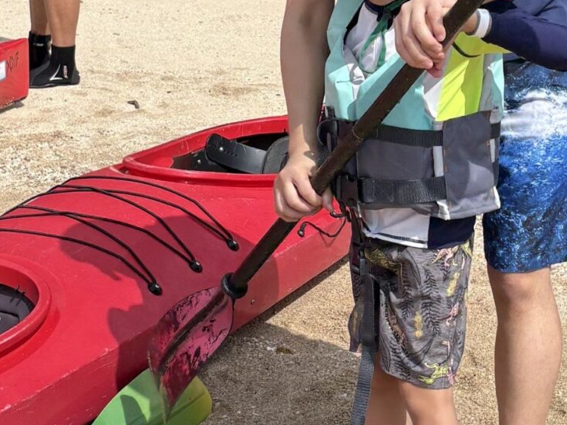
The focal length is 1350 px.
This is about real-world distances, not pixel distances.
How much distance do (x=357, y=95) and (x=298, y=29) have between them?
0.84ft

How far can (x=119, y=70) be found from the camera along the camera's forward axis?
20.0 ft

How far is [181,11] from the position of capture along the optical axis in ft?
23.6

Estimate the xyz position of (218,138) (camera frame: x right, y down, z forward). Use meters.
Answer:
(-0.19, -0.22, 3.93)

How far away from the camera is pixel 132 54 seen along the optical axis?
6350mm

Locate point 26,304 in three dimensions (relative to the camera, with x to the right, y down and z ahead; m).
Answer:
(-0.57, 0.20, 3.05)

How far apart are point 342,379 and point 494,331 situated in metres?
0.54

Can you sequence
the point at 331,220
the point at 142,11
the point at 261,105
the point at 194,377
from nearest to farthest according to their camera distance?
the point at 194,377, the point at 331,220, the point at 261,105, the point at 142,11

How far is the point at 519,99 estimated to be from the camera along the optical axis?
91.3 inches

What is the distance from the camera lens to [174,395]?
291cm

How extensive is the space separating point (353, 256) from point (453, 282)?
0.69 ft

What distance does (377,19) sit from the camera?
87.0 inches

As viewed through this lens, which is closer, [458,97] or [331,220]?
[458,97]

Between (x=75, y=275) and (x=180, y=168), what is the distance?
82cm

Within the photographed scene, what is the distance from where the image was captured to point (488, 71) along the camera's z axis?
2179 millimetres

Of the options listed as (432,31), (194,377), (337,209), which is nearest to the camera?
(432,31)

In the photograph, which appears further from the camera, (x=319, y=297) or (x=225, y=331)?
(x=319, y=297)

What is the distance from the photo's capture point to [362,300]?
2311 millimetres

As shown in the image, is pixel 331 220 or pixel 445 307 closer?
pixel 445 307

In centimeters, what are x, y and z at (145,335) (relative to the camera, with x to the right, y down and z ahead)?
(-31, 27, 308)

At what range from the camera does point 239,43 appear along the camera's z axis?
258 inches

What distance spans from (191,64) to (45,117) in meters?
0.95

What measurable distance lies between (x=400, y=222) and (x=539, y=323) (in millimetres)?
411
